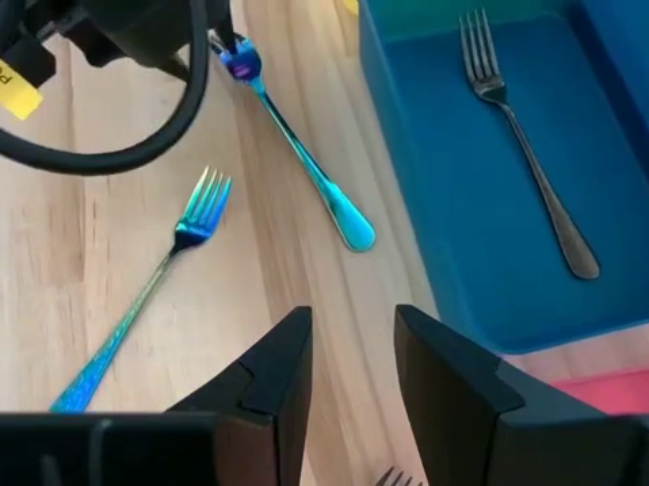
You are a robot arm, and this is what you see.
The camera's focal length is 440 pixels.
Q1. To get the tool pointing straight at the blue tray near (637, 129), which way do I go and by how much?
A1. Slide 210 mm to the right and 26 mm up.

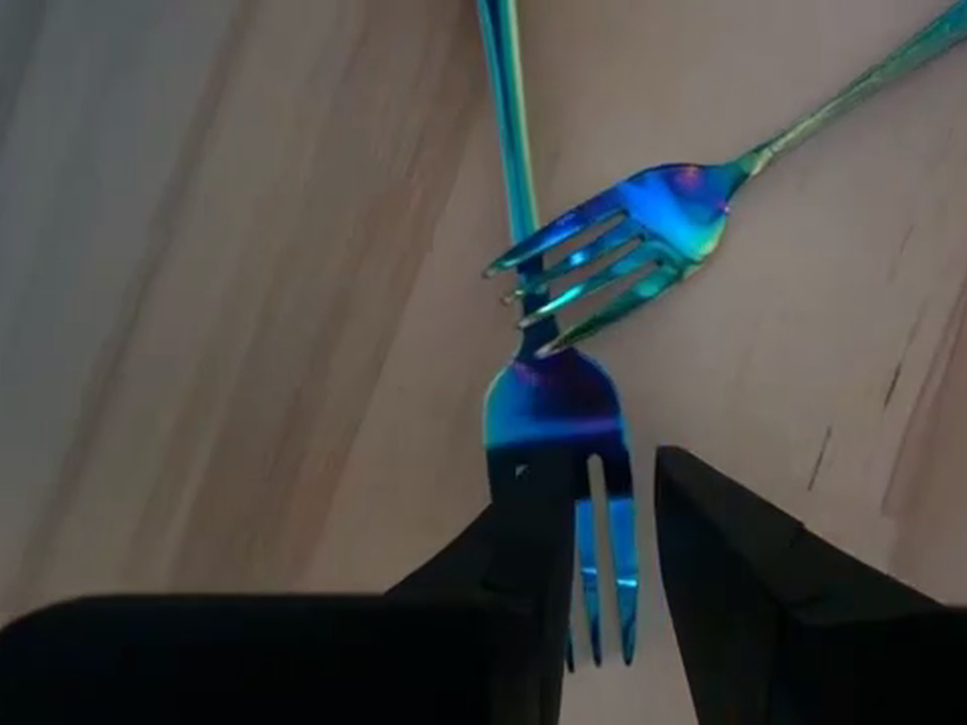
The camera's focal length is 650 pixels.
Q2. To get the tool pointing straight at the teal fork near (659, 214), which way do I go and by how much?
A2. Slide 8 mm to the right and 40 mm up.

